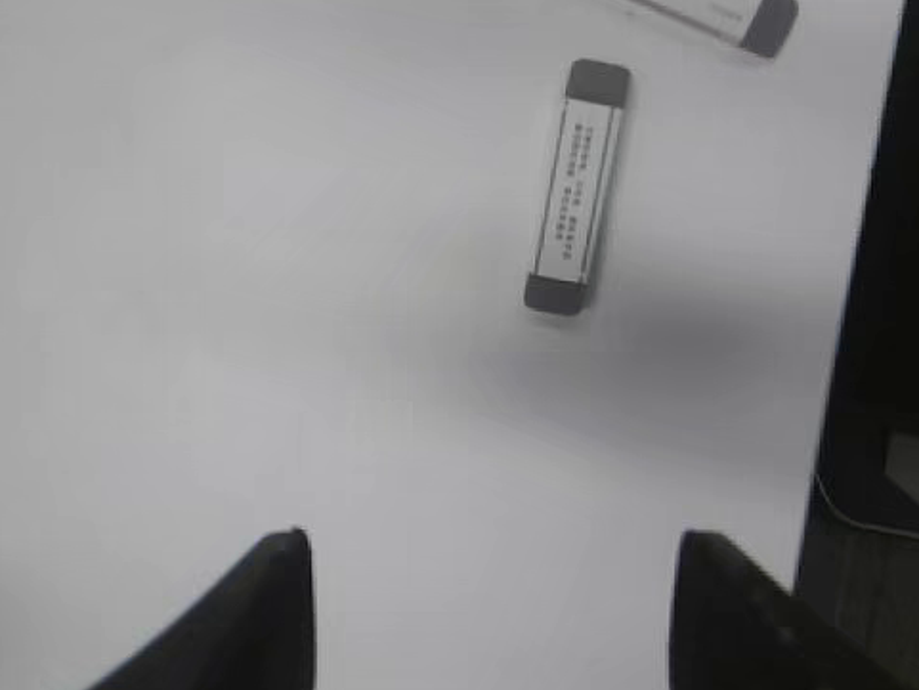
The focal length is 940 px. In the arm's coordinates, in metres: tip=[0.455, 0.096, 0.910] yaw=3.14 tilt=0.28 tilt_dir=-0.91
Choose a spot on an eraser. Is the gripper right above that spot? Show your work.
Eraser: at (597, 86)
Where the gripper would land: (570, 405)
Error right in the image ≈ 0.006 m
Error up in the image ≈ 0.084 m
Image right, in the arm's axes = (cos(yaw), sin(yaw)) = (cos(3.14), sin(3.14)) = (-1.000, 0.002)
Image up, in the arm's axes = (-sin(yaw), cos(yaw)) = (-0.002, -1.000)
Move = error right × image right + error up × image up = 0.006 × (-1.000, 0.002) + 0.084 × (-0.002, -1.000) = (-0.006, -0.084) m
New position = tip + move = (0.455, 0.096) + (-0.006, -0.084) = (0.449, 0.012) m
Distance to move = √((-0.006)² + (-0.084)²) = 0.084 m
Lined up (within 0.02 m)? 0.084 ≥ 0.02, so no
